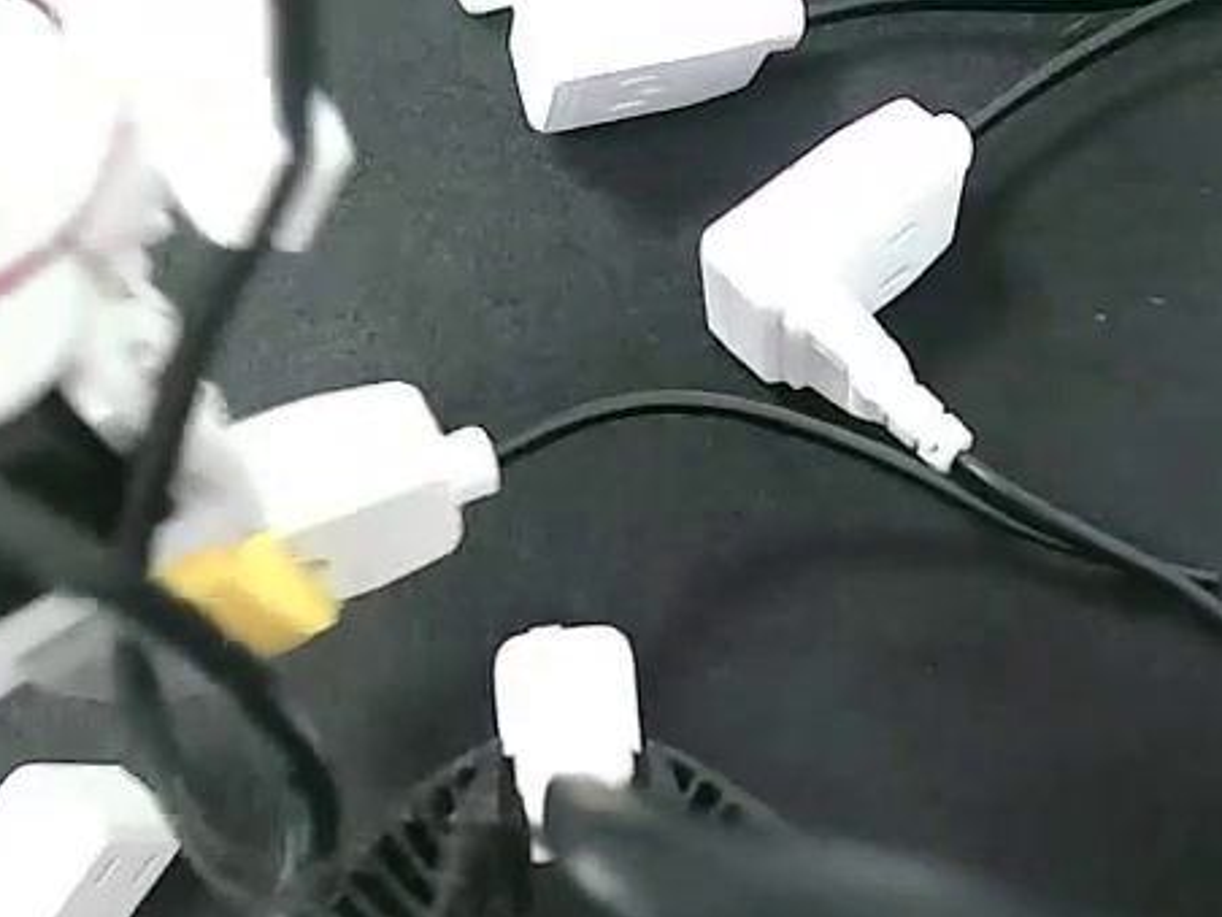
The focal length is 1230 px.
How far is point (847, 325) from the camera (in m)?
0.20
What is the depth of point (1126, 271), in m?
0.23
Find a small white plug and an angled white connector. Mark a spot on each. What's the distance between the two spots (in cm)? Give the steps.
Small white plug: at (355, 472), depth ≈ 18.0 cm
Angled white connector: at (831, 242), depth ≈ 20.6 cm
Gap across the image ≈ 8.5 cm
Depth gap = 20.6 - 18.0 = 2.6 cm
Straight-line distance = √(gap across the image² + depth gap²) = √(8.5² + 2.6²) = 8.9 cm
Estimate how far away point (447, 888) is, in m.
0.11
